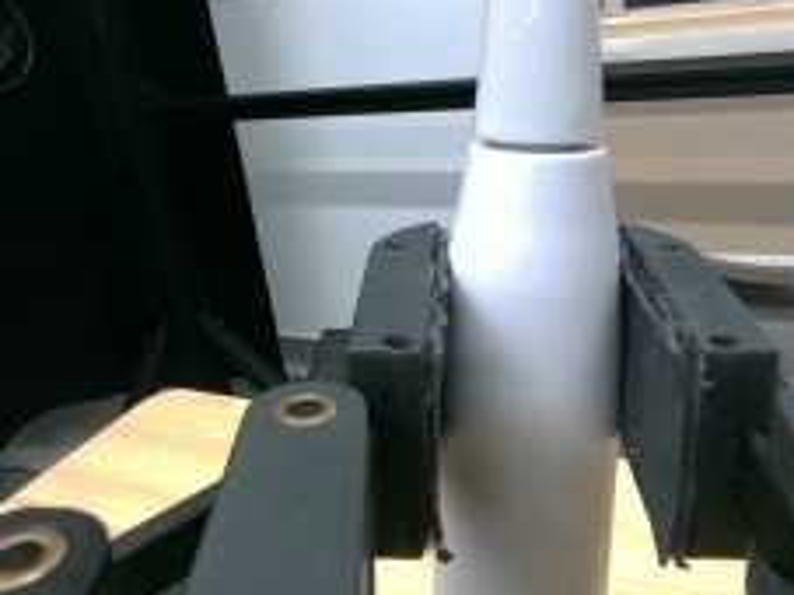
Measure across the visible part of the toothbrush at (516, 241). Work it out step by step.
Actual span ≈ 2.1 cm
Edge pixels: (452, 238), (616, 247)
Span in pixels = √((616 − 452)² + (247 − 238)²) = 164 px
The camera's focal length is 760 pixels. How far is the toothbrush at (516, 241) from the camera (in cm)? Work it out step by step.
Distance = focal length × actual span ÷ span in pixels = 760 × 2.1 ÷ 164 = 9.7 cm
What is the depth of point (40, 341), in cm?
140.6
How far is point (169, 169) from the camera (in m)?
1.49
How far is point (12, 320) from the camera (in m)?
1.35
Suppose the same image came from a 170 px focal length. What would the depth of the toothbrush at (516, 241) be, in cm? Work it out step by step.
Distance = focal length × actual span ÷ span in pixels = 170 × 2.1 ÷ 164 = 2.2 cm
